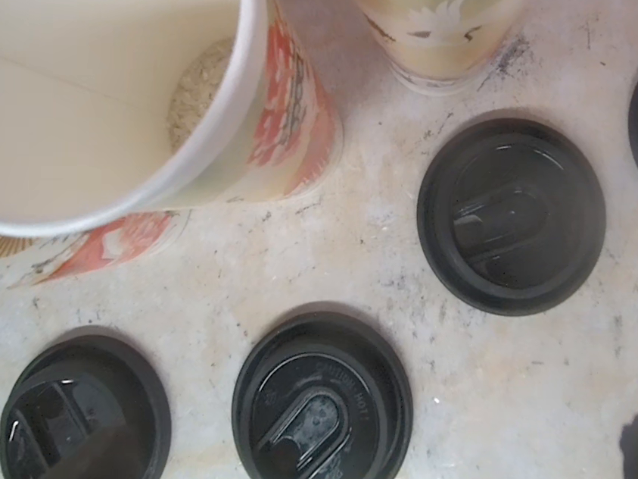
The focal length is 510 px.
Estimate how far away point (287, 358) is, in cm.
24.4
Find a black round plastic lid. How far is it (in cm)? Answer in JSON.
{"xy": [319, 400], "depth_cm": 24.2}
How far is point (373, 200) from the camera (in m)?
0.265
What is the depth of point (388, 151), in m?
0.266
